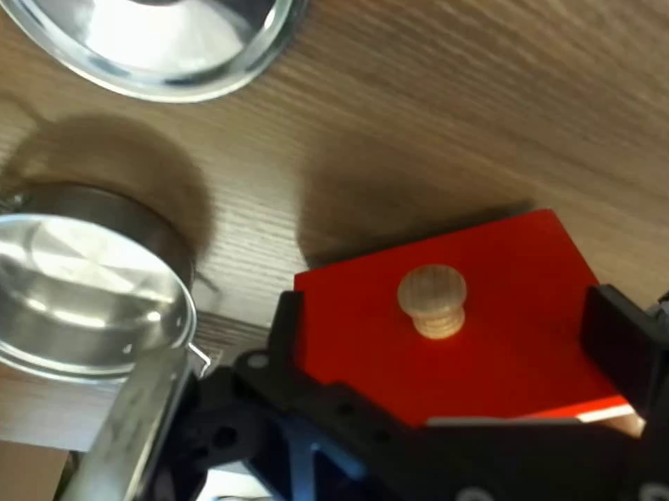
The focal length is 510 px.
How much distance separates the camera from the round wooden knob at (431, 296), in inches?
It's roughly 6.9 inches from the lens.
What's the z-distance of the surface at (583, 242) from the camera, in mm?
About 234 millimeters from the camera.
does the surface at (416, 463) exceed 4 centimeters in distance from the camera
Yep.
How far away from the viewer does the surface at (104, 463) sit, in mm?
About 85 millimeters from the camera.
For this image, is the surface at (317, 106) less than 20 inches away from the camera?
Yep.
